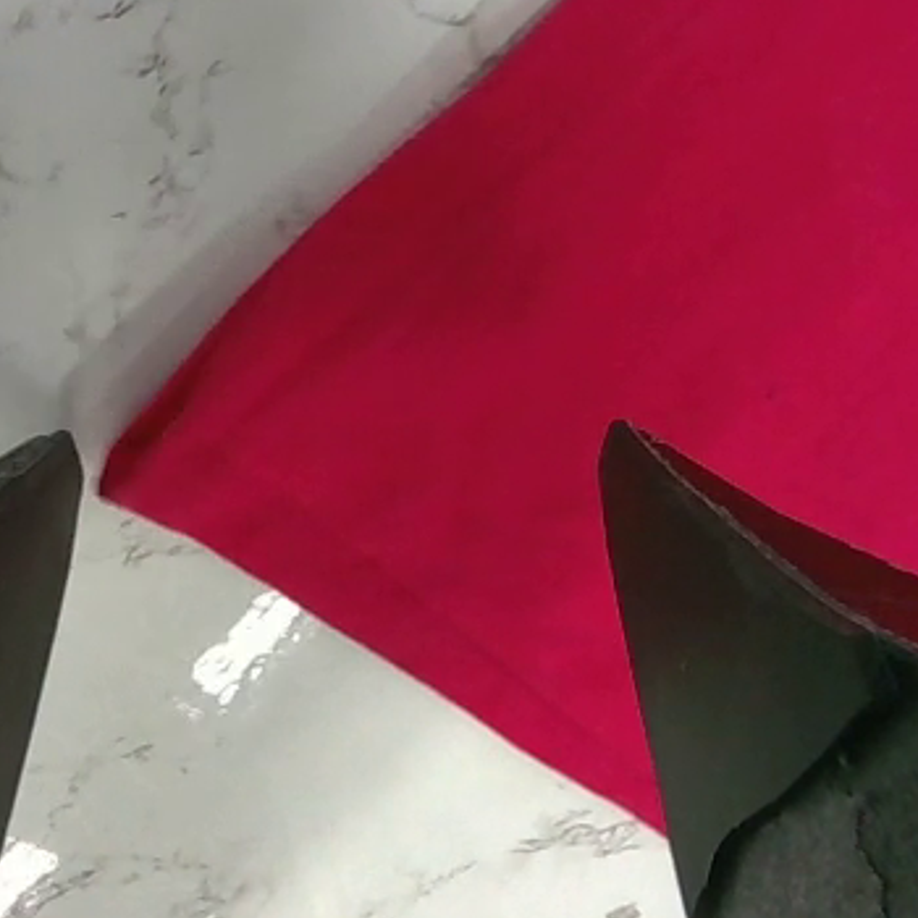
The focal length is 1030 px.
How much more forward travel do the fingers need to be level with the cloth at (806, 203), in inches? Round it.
Around 2 in.
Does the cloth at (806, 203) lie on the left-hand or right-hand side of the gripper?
Right.
